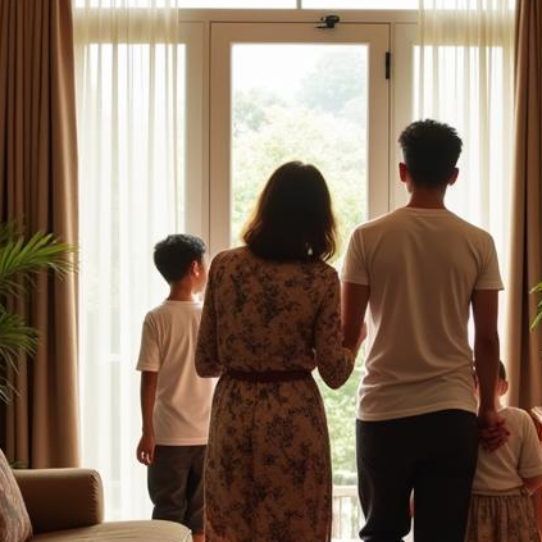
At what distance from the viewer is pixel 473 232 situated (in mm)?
3847

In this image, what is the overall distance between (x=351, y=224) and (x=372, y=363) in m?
1.63

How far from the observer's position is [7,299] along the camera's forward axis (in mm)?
5142

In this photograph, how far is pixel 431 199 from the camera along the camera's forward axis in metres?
3.87

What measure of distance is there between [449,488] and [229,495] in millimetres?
645

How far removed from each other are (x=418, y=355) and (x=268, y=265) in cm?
52

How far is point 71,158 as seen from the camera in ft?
16.9

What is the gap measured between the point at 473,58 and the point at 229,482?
236 centimetres

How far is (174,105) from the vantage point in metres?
5.26

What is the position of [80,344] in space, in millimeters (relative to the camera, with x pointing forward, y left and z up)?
(5214, 744, -286)

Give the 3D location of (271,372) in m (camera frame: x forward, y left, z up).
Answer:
(3.57, 0.00, -0.27)

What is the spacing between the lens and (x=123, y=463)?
17.2 feet

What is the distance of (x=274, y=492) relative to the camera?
11.7ft

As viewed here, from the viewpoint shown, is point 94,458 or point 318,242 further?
point 94,458

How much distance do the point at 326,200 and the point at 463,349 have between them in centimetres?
60

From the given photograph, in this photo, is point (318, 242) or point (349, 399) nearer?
point (318, 242)

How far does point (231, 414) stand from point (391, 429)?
1.63 feet

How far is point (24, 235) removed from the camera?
513 centimetres

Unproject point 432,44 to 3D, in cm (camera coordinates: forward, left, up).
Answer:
(527, -63, 88)

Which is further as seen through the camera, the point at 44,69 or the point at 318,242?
the point at 44,69

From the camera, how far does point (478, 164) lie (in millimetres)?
5239
